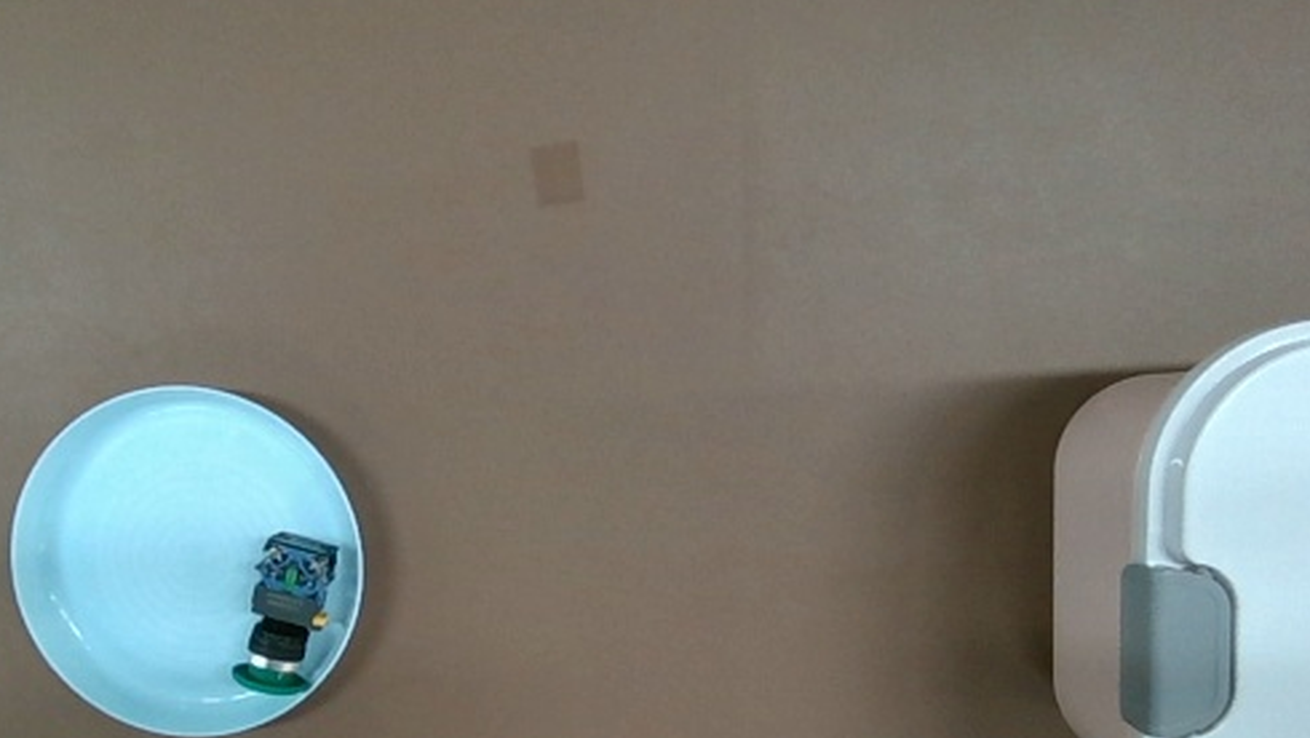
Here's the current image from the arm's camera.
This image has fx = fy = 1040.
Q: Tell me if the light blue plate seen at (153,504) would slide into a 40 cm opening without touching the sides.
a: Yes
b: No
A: a
